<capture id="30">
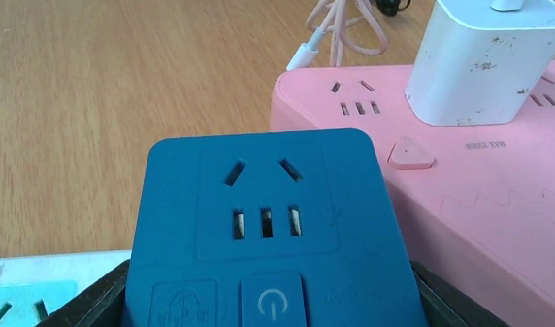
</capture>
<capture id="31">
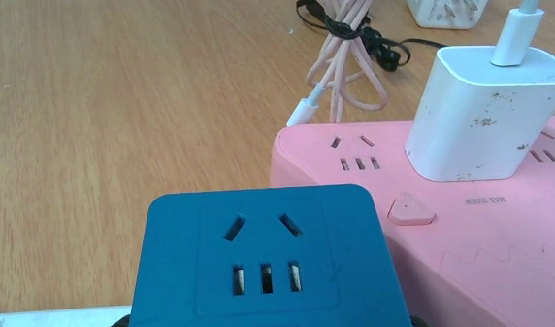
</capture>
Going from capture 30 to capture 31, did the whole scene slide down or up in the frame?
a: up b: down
b
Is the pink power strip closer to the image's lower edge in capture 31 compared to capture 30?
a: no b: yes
b
